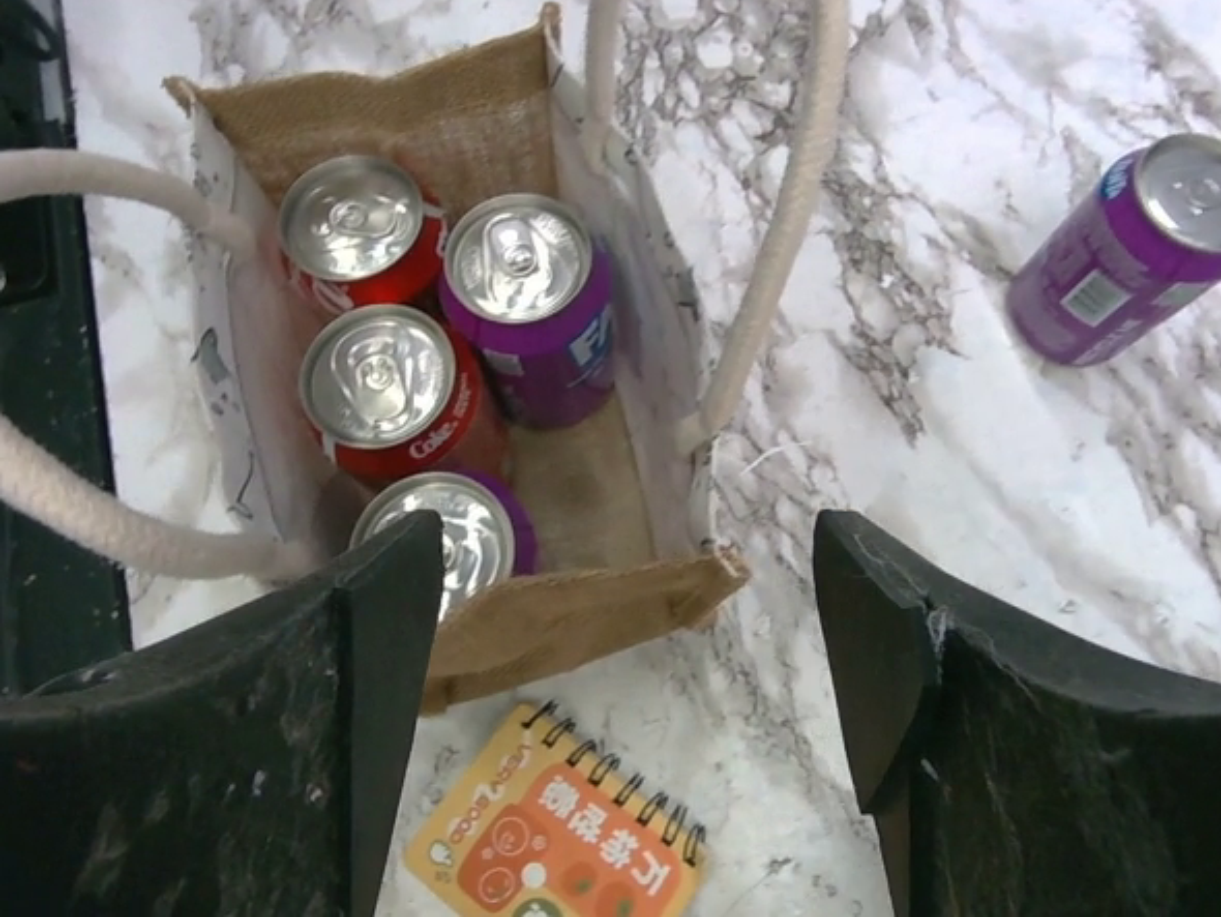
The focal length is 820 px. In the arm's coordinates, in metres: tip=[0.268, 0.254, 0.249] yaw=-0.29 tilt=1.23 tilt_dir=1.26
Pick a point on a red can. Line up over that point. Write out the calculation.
Red can: pixel (398, 400)
Spot straight below the gripper: (626, 621)
Error right in the image: about -0.078 m
Error up in the image: about 0.071 m
Image right, in the arm's axes = (cos(yaw), sin(yaw)) = (cos(-0.29), sin(-0.29)) = (0.958, -0.286)
Image up, in the arm's axes = (-sin(yaw), cos(yaw)) = (0.286, 0.958)
Move = error right * image right + error up * image up = -0.078 * (0.958, -0.286) + 0.071 * (0.286, 0.958) = (-0.054, 0.090) m
Goal = tip + move = (0.268, 0.254) + (-0.054, 0.090) = (0.214, 0.344) m
Length of the move = sqrt((-0.054)^2 + 0.090^2) = 0.105 m
Already lined up (within 0.02 m)? 0.105 >= 0.02, so no
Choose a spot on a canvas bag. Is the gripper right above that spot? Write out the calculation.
Canvas bag: pixel (485, 121)
Spot straight below the gripper: (626, 621)
Error right in the image: about -0.055 m
Error up in the image: about 0.183 m
Image right, in the arm's axes = (cos(yaw), sin(yaw)) = (cos(-0.29), sin(-0.29)) = (0.958, -0.286)
Image up, in the arm's axes = (-sin(yaw), cos(yaw)) = (0.286, 0.958)
Move = error right * image right + error up * image up = -0.055 * (0.958, -0.286) + 0.183 * (0.286, 0.958) = (0.000, 0.191) m
Goal = tip + move = (0.268, 0.254) + (0.000, 0.191) = (0.268, 0.445) m
Length of the move = sqrt(0.000^2 + 0.191^2) = 0.191 m
Lined up (within 0.02 m)? 0.191 >= 0.02, so no
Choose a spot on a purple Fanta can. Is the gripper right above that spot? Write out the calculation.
Purple Fanta can: pixel (1174, 218)
Spot straight below the gripper: (626, 621)
Error right in the image: about 0.215 m
Error up in the image: about 0.147 m
Image right, in the arm's axes = (cos(yaw), sin(yaw)) = (cos(-0.29), sin(-0.29)) = (0.958, -0.286)
Image up, in the arm's axes = (-sin(yaw), cos(yaw)) = (0.286, 0.958)
Move = error right * image right + error up * image up = 0.215 * (0.958, -0.286) + 0.147 * (0.286, 0.958) = (0.248, 0.079) m
Goal = tip + move = (0.268, 0.254) + (0.248, 0.079) = (0.516, 0.333) m
Length of the move = sqrt(0.248^2 + 0.079^2) = 0.260 m
Lined up (within 0.02 m)? 0.260 >= 0.02, so no
